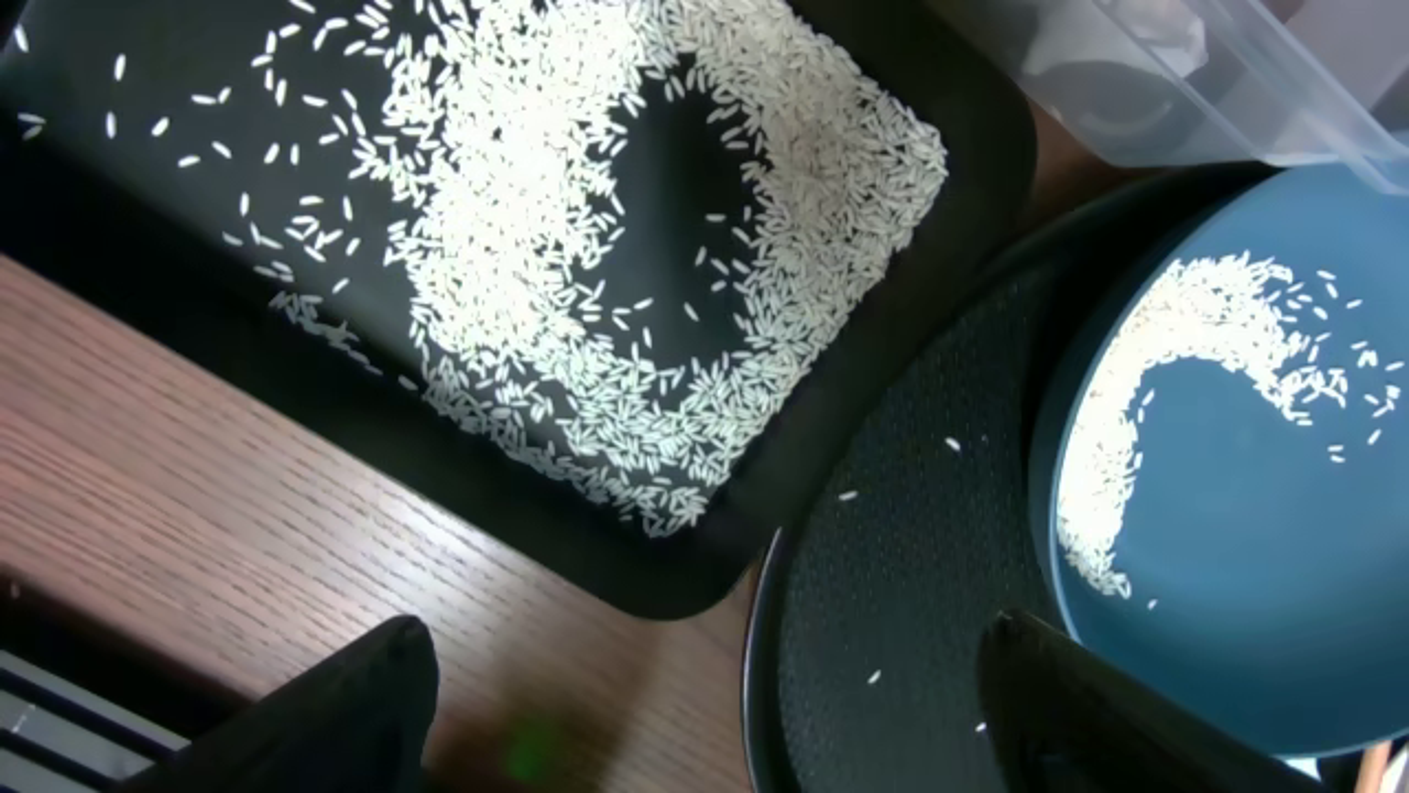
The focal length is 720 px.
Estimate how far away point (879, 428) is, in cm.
24.8
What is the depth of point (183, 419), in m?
0.236
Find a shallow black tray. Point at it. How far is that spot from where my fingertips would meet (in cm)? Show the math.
Where the fingertips would meet: pixel (702, 652), depth ~ 9.5 cm
Shallow black tray: pixel (659, 232), depth ~ 23.3 cm
Ahead = object depth - fingertip depth = 23.3 - 9.5 = 13.8 cm
Right of the fingertips ~ -1.5 cm
Down from the fingertips ~ -8.8 cm
Total distance = sqrt(ahead**2 + right**2 + down**2) = sqrt(13.8**2 + (-1.5)**2 + (-8.8)**2) = 16.4 cm
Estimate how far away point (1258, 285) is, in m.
0.245
